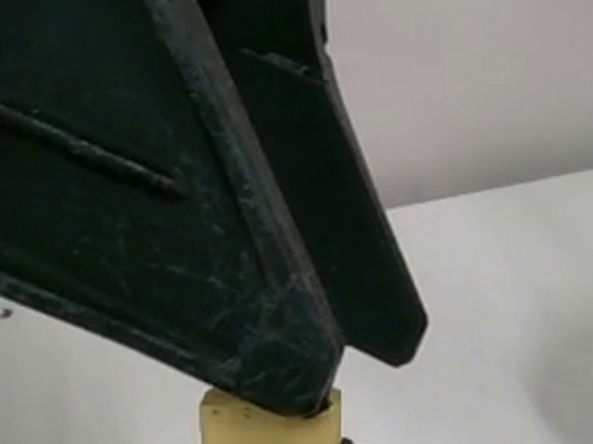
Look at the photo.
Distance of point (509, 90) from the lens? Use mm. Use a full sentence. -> Point (509, 90) appears at a camera distance of 681 millimetres.
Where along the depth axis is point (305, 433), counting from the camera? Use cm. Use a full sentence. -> Relative to the camera, point (305, 433) sits at a depth of 13.5 centimetres.
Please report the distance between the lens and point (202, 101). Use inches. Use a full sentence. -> Measured from the camera, point (202, 101) is 5.1 inches away.
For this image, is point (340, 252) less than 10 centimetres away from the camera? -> No.
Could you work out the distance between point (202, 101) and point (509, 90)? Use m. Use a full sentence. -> Measured point to point, point (202, 101) and point (509, 90) are 0.582 metres apart.
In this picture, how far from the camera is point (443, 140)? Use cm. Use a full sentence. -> Along the camera's viewing axis, point (443, 140) is 69.1 centimetres out.
